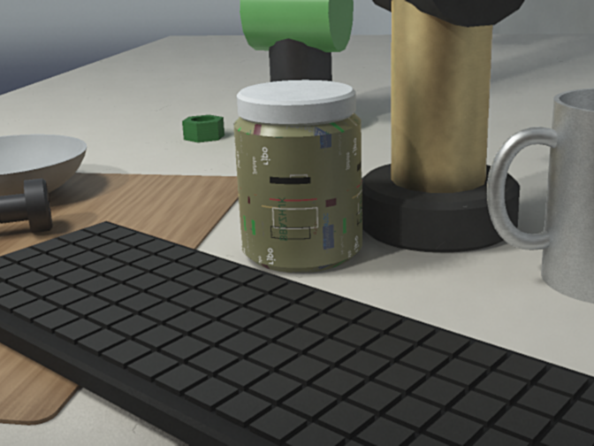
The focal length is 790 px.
**Work out how far the bolt located at x=10, y=209 is from the camera's viewpoint. Answer in millimetres. Tell me briefly.**
Depth: 560 mm.

**Work out how far the bowl located at x=7, y=160 is from the camera's viewpoint. Answer in millimetres. Tell me briefly.**
Depth: 709 mm.

**Work out how far the spot at x=518, y=402 is from the camera's viewpoint. Answer in millimetres. Tell me briefly.**
Depth: 314 mm.

**Work out how far the keyboard located at x=285, y=356 is from the camera's viewpoint. Answer in millimetres. Tell me briefly.**
Depth: 358 mm.

**Work out how far the spot at x=564, y=56 is from the camera's viewpoint. Answer in millimetres. Tell me briefly.**
Depth: 1308 mm.

**Work out how far the spot at x=448, y=46 is from the camera's viewpoint. Answer in millimetres. Tell me briefly.**
Depth: 490 mm.

